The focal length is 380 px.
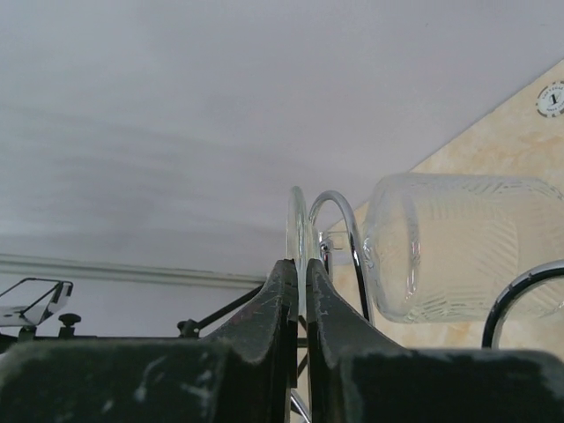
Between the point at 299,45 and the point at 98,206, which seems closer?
the point at 299,45

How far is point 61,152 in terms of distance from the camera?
53.2 centimetres

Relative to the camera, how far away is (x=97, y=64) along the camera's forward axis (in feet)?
1.331

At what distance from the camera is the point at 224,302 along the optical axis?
39.03 inches

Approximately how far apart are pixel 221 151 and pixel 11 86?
0.241m

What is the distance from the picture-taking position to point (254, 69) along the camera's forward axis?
416 mm

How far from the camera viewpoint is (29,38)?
0.376 m

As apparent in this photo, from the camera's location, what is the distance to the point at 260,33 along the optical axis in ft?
1.234

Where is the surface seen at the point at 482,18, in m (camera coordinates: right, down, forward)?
(0.200, -0.192, 0.362)

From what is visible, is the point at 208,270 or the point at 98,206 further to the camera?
the point at 208,270

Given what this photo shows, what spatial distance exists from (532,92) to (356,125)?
21.2cm

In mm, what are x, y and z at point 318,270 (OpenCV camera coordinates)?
(12, 19, 125)

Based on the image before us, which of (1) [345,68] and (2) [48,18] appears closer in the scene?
(2) [48,18]

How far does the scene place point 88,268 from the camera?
87.0 cm

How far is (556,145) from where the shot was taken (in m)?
0.388

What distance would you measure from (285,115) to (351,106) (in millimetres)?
82

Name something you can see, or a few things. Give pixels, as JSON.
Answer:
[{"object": "rack", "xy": [555, 271]}, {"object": "wine glass", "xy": [467, 247]}]

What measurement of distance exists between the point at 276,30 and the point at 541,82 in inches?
12.18
